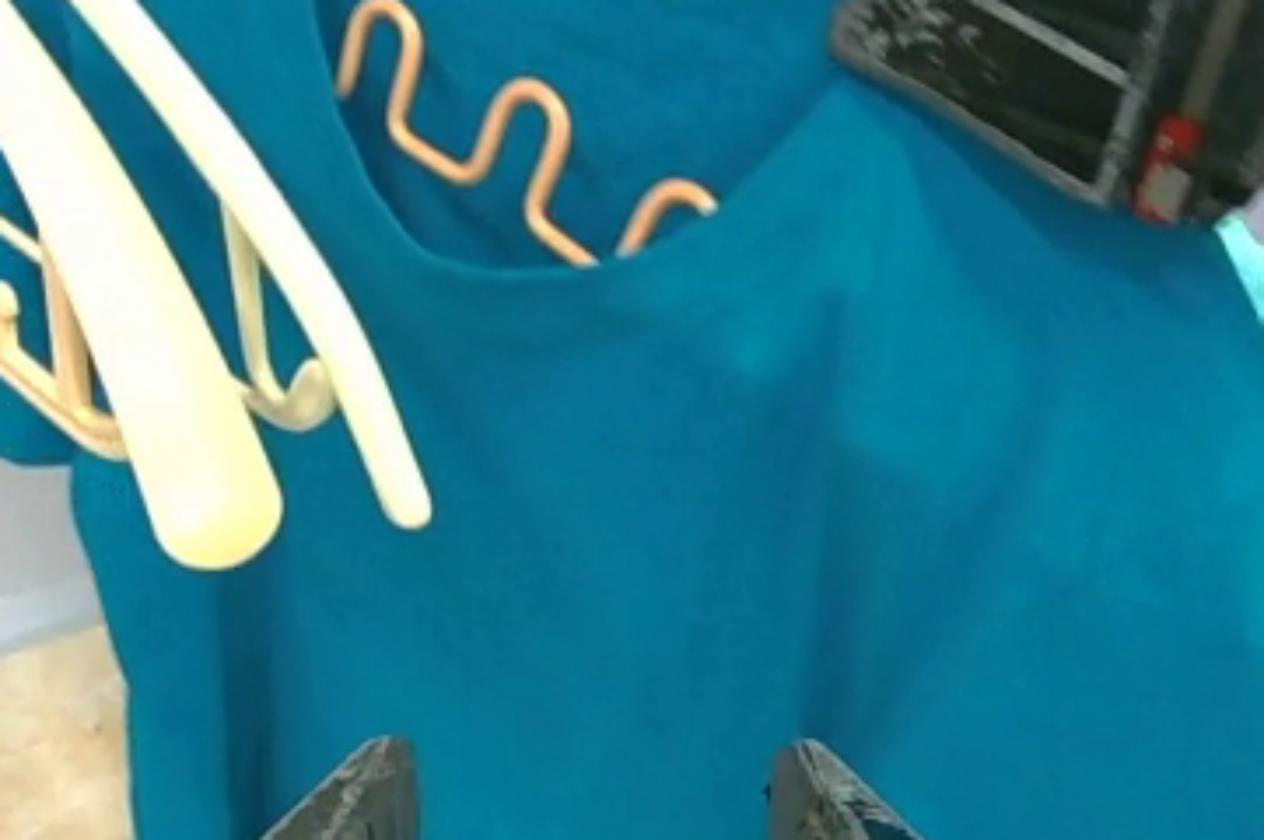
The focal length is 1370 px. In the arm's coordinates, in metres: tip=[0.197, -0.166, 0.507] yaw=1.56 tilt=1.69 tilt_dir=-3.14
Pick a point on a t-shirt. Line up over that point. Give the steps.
T-shirt: pixel (915, 467)
Spot straight below the gripper: below the image
Offset right in the image ~ 0.075 m
Offset up in the image ~ 0.153 m
Image right, in the arm's axes = (cos(yaw), sin(yaw)) = (cos(1.56), sin(1.56)) = (0.011, 1.000)
Image up, in the arm's axes = (-sin(yaw), cos(yaw)) = (-1.000, 0.011)
Move = offset right * image right + offset up * image up = 0.075 * (0.011, 1.000) + 0.153 * (-1.000, 0.011) = (-0.152, 0.077) m
Goal = tip + move = (0.197, -0.166) + (-0.152, 0.077) = (0.045, -0.089) m
Length of the move = sqrt((-0.152)**2 + 0.077**2) = 0.170 m
Already lined up (within 0.02 m)? 0.170 >= 0.02, so no
